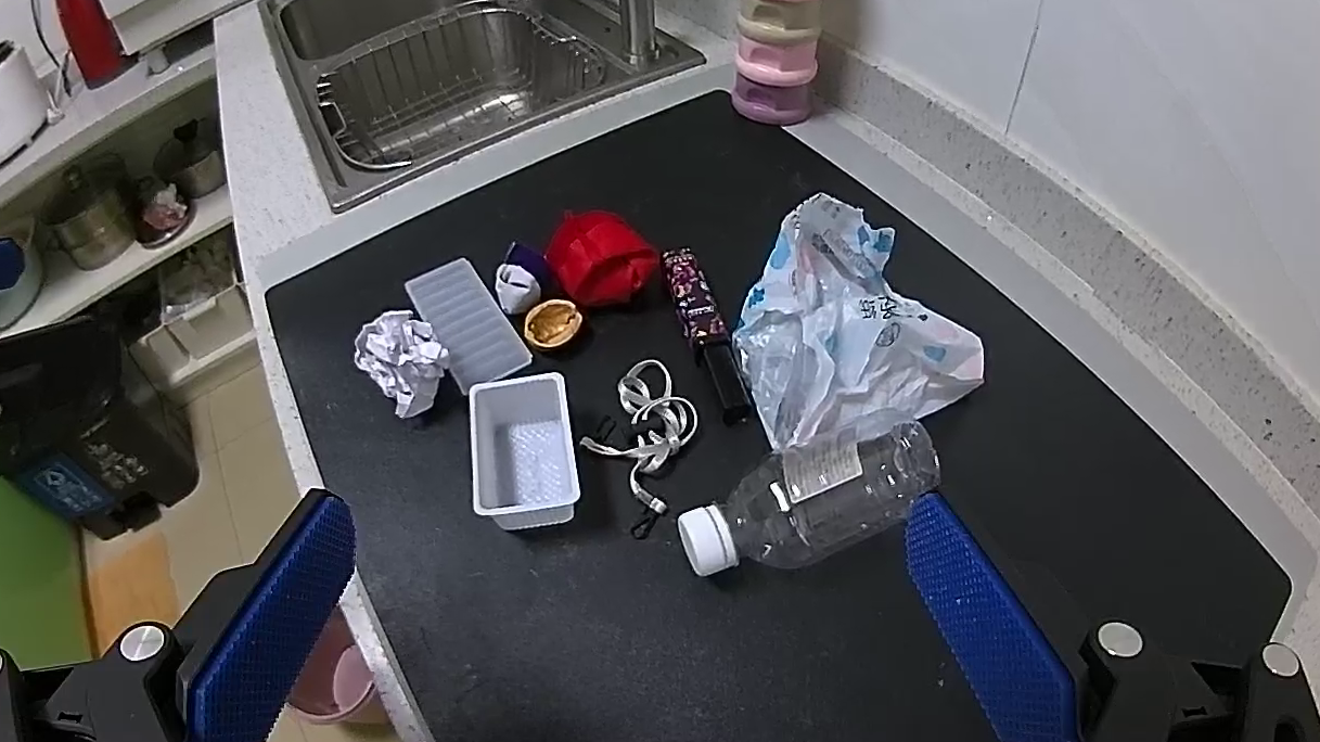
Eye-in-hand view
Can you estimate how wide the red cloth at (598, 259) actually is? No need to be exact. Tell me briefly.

Maybe 66 mm.

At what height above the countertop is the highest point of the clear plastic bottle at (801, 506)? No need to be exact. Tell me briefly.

It reaches 55 mm.

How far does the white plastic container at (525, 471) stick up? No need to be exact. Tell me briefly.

It's 37 mm tall.

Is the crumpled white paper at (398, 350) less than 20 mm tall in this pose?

No

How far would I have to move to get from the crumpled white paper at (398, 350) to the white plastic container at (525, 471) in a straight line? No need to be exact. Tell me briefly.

It comes to 101 mm.

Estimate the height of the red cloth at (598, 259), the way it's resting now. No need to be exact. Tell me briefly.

Its top is 50 mm up.

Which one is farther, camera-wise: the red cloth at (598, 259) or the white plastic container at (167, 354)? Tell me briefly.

The white plastic container is more distant.

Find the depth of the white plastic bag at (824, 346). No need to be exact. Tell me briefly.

I'd say 345 mm.

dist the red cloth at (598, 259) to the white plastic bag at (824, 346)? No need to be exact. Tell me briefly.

Straight line: 147 mm.

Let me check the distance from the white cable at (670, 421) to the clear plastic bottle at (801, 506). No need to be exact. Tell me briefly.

About 105 mm.

